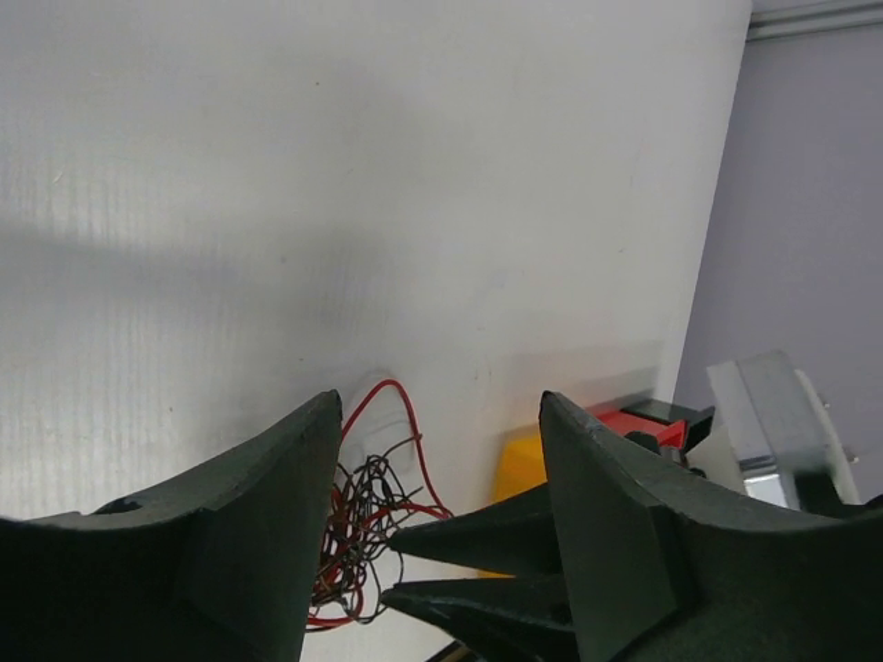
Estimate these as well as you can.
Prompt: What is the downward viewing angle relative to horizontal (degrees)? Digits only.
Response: 39

